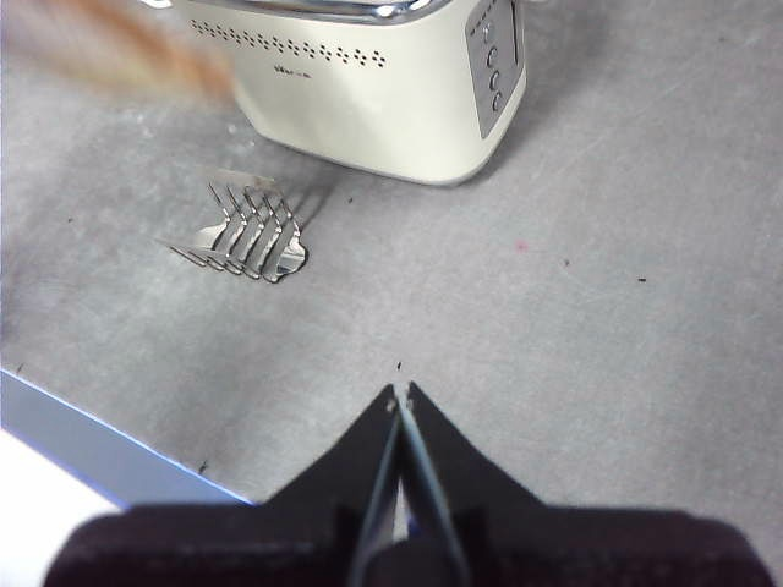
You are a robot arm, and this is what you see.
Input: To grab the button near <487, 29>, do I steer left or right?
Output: With the gripper as reference, the button near <487, 29> sits to the right.
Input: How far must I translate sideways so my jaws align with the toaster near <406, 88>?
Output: Seen from the wrist camera, the toaster near <406, 88> is offset from the fingertips by 0.3 centimeters right.
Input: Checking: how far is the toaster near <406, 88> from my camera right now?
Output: The camera sees the toaster near <406, 88> at a depth of 36.8 centimeters.
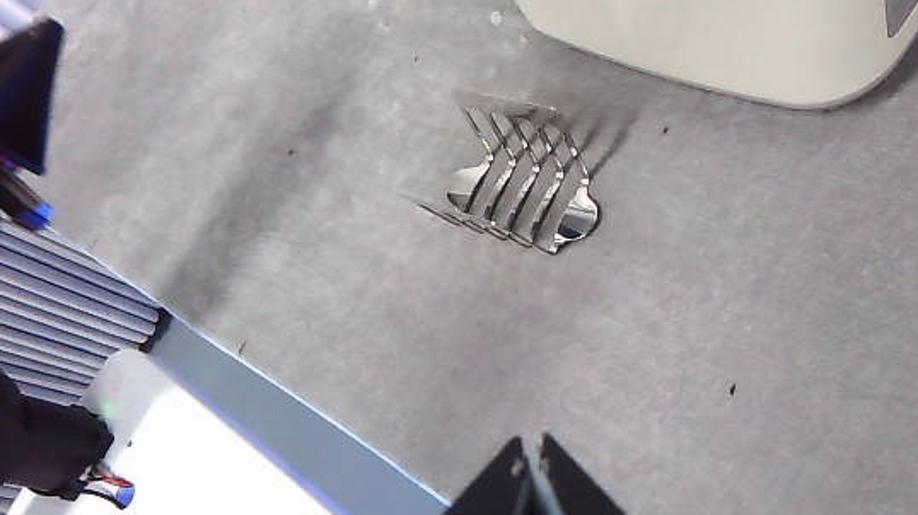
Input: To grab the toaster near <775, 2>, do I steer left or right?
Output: With the gripper as reference, the toaster near <775, 2> sits to the right.
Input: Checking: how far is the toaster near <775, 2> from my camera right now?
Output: The camera sees the toaster near <775, 2> at a depth of 34.1 centimeters.
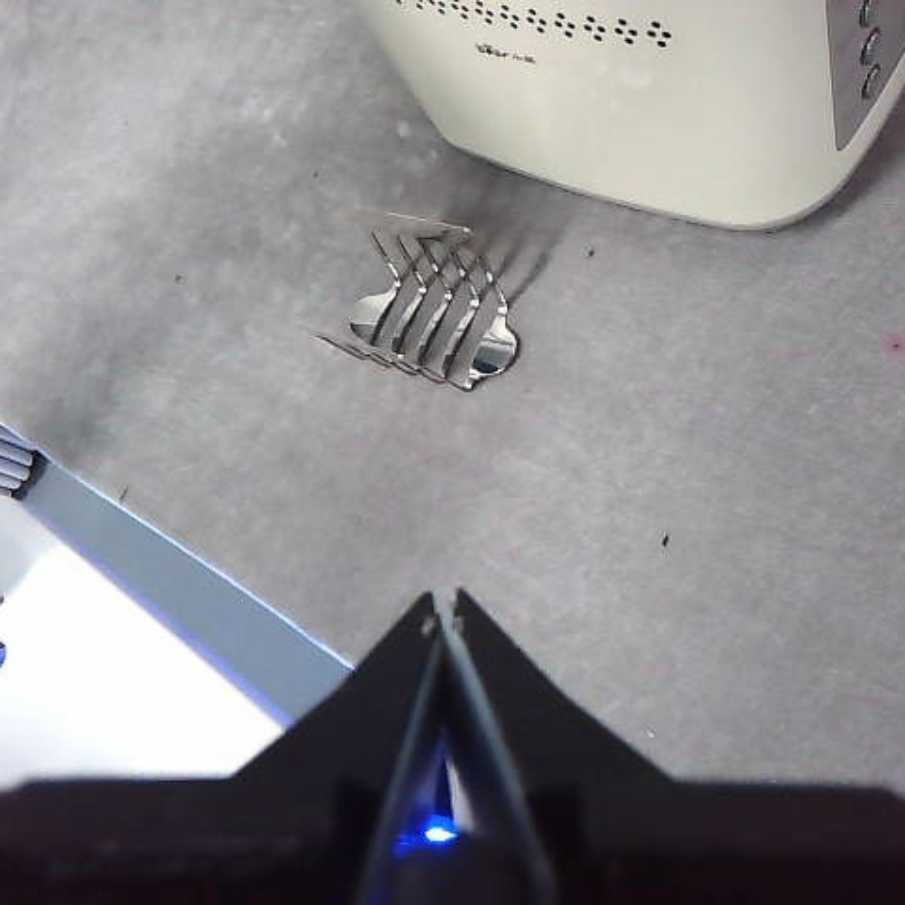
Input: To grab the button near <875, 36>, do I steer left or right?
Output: With the gripper as reference, the button near <875, 36> sits to the right.
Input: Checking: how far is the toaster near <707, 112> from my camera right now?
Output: The camera sees the toaster near <707, 112> at a depth of 34.2 centimeters.
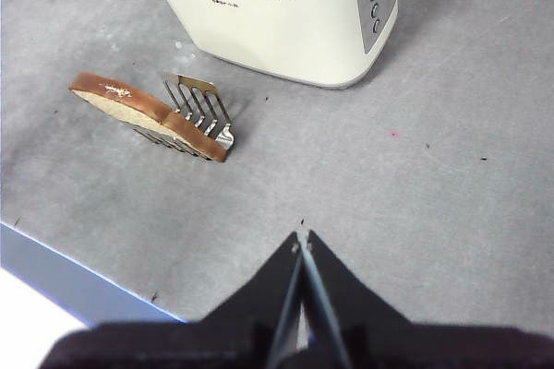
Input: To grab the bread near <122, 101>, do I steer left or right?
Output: With the gripper as reference, the bread near <122, 101> sits to the left.
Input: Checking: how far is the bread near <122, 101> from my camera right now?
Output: The camera sees the bread near <122, 101> at a depth of 36.0 centimeters.
